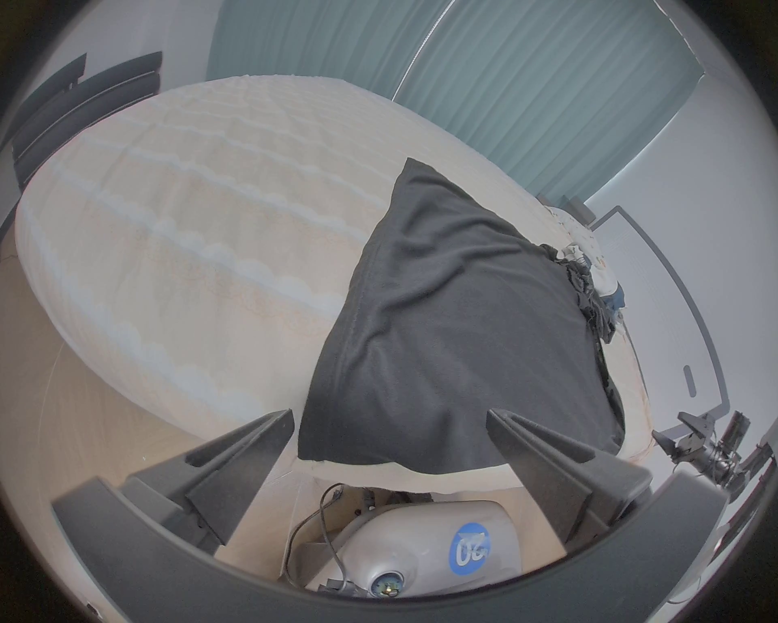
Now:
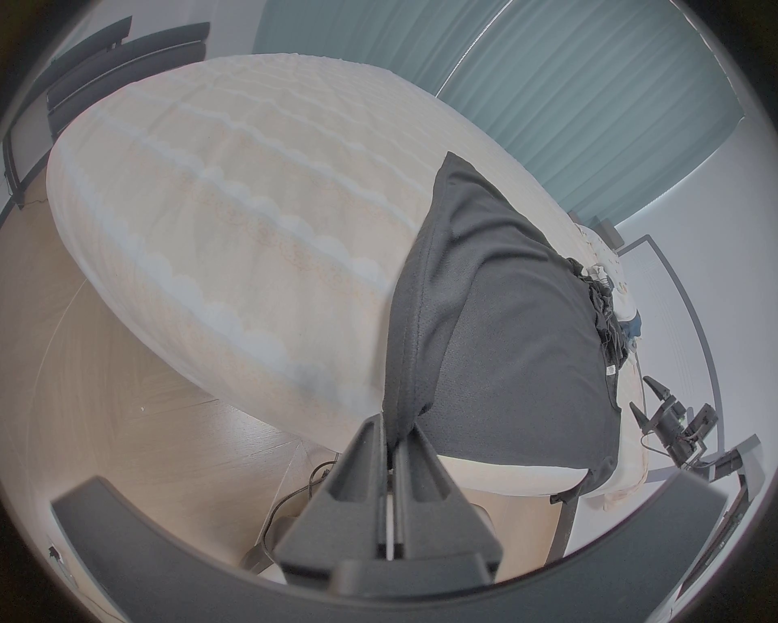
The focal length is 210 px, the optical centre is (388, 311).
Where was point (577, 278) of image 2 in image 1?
[553, 263]
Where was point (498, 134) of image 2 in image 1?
[458, 130]
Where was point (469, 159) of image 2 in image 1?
[429, 161]
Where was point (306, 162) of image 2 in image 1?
[259, 196]
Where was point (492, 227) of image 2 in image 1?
[459, 229]
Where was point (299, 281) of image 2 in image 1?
[264, 331]
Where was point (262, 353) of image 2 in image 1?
[240, 410]
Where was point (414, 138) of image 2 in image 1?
[371, 149]
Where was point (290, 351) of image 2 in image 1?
[267, 404]
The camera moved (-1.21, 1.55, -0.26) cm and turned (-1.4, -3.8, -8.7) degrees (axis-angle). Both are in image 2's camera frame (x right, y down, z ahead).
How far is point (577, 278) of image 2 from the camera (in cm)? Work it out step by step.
In image 1: (553, 263)
Lens distortion: too large to triangulate
Depth: about 40.0 cm
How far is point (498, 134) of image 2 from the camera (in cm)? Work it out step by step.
In image 1: (458, 130)
Lens distortion: too large to triangulate
Depth: about 105.8 cm
